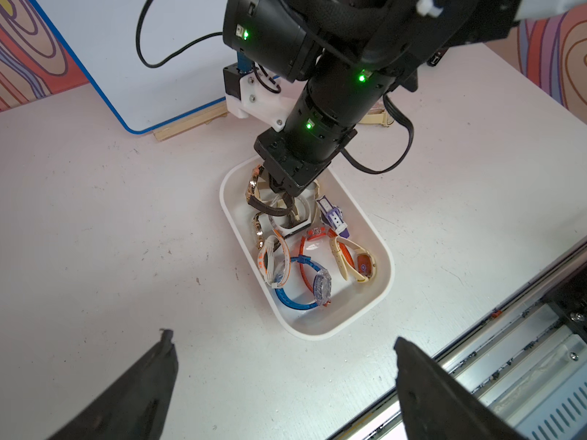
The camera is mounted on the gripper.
The spot at pixel (319, 387) or the spot at pixel (448, 166): which one is farther away from the camera?
Answer:
The spot at pixel (448, 166)
Tell me the distance from the viewpoint to the spot at pixel (572, 151). Roughly is fine.
Answer:
481 millimetres
Is the spot at pixel (495, 190) nearer the camera than the spot at pixel (162, 420), or is it the reverse?
Answer:
The spot at pixel (162, 420)
Could you estimate how far the spot at pixel (63, 61) is from the camera? Roughly is fine.
Answer:
451 millimetres
